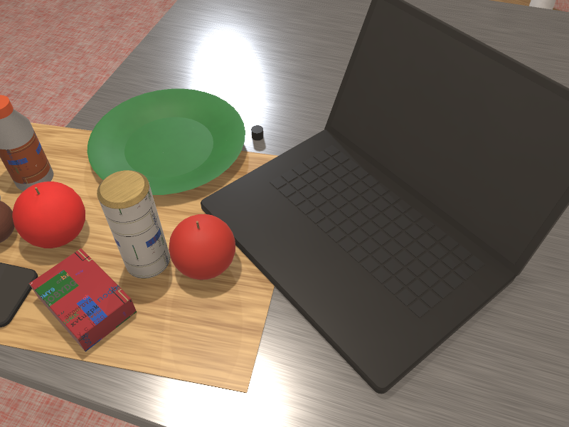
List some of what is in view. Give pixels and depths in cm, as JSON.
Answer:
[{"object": "plate", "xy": [168, 139], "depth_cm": 81.0}, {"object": "can", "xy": [134, 223], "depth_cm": 58.0}, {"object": "box", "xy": [83, 299], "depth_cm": 60.8}, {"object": "laptop", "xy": [408, 192], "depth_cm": 72.5}]

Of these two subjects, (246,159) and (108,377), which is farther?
(246,159)

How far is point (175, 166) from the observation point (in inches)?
30.49

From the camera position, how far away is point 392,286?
632 millimetres

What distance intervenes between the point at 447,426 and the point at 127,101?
0.619 metres

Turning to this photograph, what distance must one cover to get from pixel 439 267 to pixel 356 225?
111 mm

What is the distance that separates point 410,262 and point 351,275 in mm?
72

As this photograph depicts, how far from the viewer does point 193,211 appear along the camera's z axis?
72.7cm

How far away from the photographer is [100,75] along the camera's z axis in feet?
6.410

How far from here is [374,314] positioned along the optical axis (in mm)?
610

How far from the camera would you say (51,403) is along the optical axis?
3.938ft

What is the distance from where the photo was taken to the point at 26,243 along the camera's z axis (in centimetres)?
69.6

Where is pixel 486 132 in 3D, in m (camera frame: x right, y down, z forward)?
(0.227, -0.091, 0.631)

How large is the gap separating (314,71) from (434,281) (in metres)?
0.438

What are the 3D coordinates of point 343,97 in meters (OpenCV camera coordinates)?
(0.082, -0.159, 0.770)

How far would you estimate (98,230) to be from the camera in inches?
27.89

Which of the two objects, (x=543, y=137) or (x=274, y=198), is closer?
(x=543, y=137)
